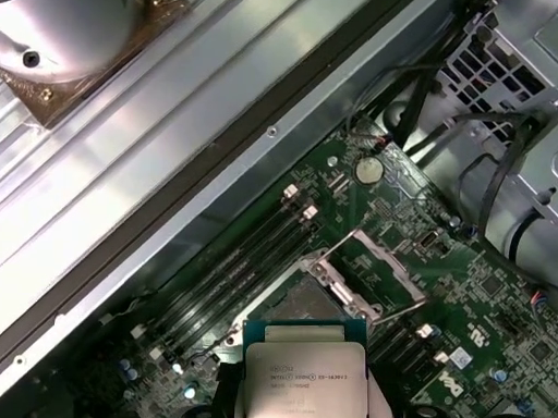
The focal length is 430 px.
quick check: point 502,314 or point 278,401 closer to cam?

Of point 502,314 and point 278,401, the shallower in depth is point 278,401.

what is distance of point 376,194 to the camera

The depth of point 376,194 is 12.7 inches.

Relative to the camera, is point 303,1 nearer than point 435,28?

no

How far into the scene is point 128,33, counting from the camera?

Measured from the camera, point 128,33 is 13.7 inches away.

